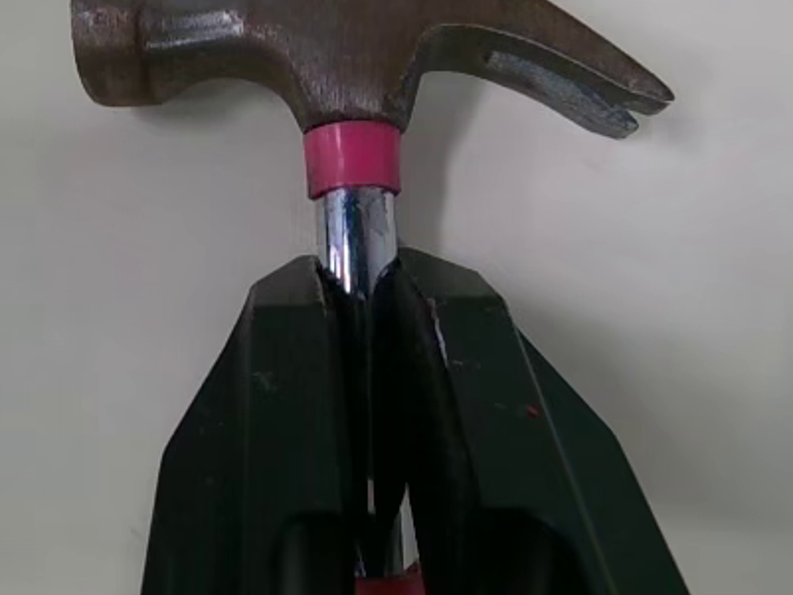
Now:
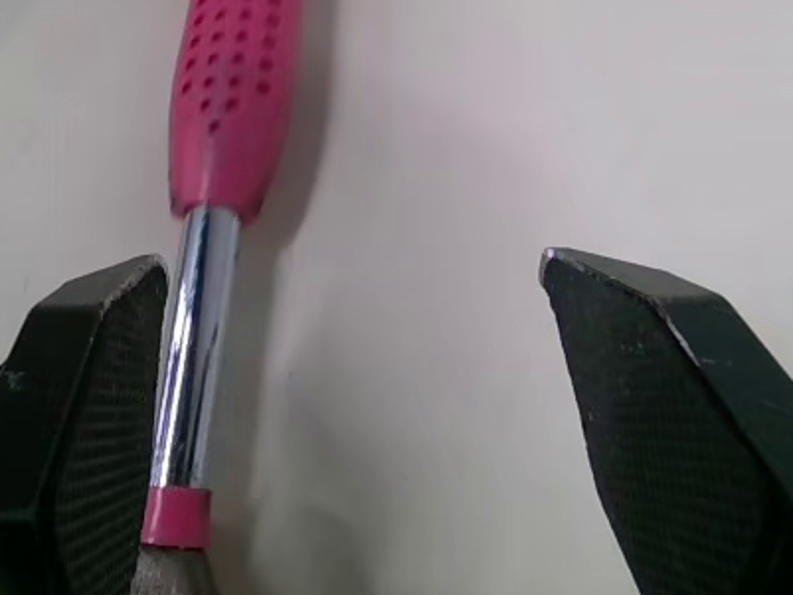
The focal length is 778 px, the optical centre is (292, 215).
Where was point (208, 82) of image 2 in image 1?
moved
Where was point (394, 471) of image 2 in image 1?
[567, 286]
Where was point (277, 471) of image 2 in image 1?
hidden
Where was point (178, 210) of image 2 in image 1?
moved
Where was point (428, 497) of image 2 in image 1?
[616, 305]
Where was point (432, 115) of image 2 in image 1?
out of view
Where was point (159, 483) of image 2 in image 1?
hidden
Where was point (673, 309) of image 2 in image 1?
on the gripper
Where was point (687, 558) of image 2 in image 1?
on the gripper
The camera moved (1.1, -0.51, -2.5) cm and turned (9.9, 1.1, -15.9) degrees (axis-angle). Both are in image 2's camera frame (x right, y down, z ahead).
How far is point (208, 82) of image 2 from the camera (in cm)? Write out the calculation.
Match in image 1: it moved, so can't triangulate
Depth ≈ 13.4 cm
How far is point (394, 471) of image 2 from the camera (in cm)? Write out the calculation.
Match in image 1: (567, 286)
Lens distortion: small
With the camera's turn undone = (567, 286) rotated by (-9.9, -1.1, 15.9) degrees = (511, 497)
Disparity in x = 511 − 394 = 117 px
Pixels from centre = 511 − 292 = 219 px
Depth = (focal length × move right − pixels from centre × move ahead) / disparity = (778 × 1.1 − 219 × (-2.5)) / 117 = (855.8 − (-547.5)) / 117 = 1403.3 / 117 = 12.0 cm
